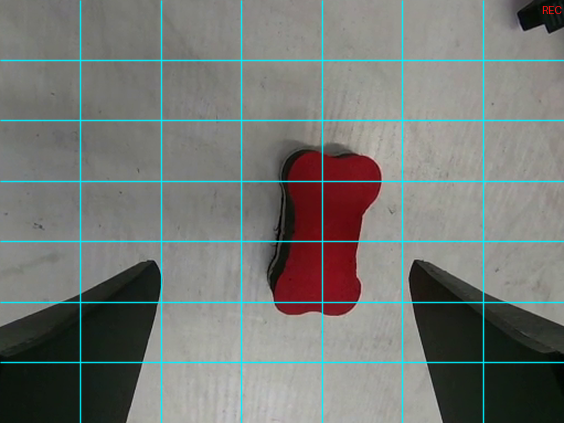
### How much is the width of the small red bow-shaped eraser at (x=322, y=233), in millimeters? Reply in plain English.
It's about 35 millimetres across.

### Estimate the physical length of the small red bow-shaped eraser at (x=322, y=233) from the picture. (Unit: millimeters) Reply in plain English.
Approximately 67 millimetres.

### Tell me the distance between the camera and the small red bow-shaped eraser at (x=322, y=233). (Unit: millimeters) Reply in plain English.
Estimated at 175 millimetres.

